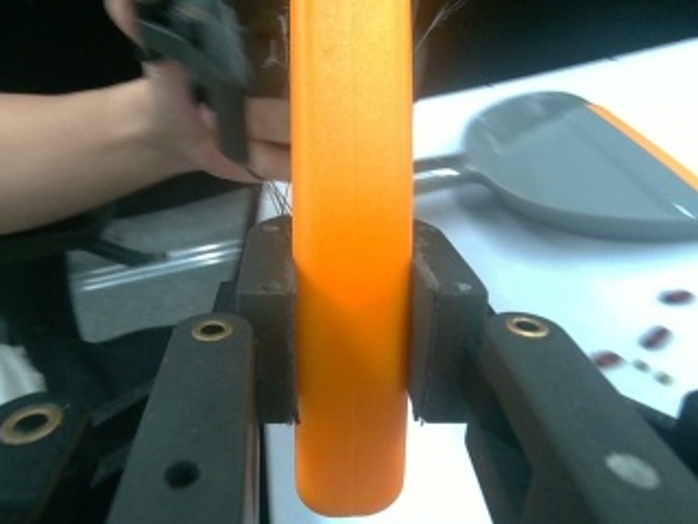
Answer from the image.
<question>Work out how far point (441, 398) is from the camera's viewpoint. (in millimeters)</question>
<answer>Estimated at 84mm.</answer>
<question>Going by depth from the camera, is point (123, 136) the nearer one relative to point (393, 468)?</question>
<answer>Nope.</answer>
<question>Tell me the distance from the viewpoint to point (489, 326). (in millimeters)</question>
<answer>Maybe 75mm.</answer>
